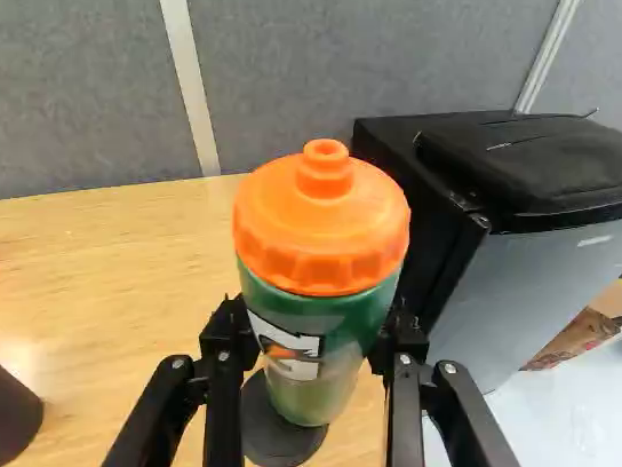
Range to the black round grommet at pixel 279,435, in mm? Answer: 220 millimetres
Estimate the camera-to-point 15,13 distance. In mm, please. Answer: 380 millimetres
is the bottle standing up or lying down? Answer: upright
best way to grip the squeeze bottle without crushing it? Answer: gently, around its sides
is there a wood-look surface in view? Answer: yes, there is
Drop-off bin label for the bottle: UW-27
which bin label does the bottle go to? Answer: UW-27
